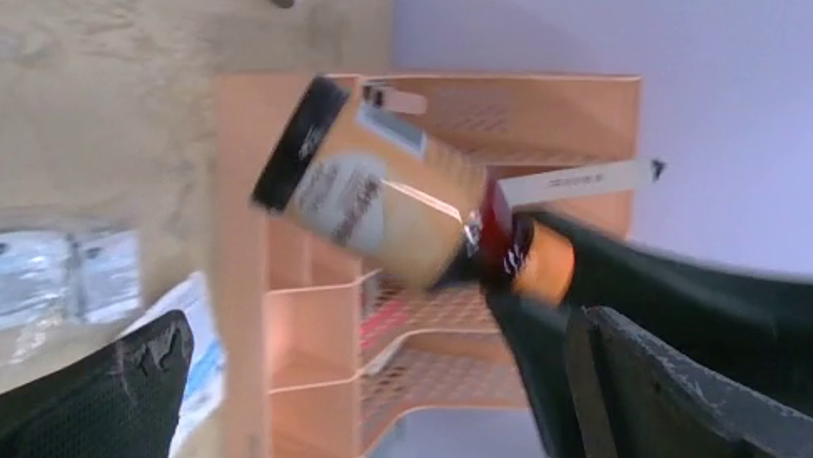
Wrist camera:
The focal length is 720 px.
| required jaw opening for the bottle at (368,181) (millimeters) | 41 |
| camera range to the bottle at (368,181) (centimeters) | 19.7 |
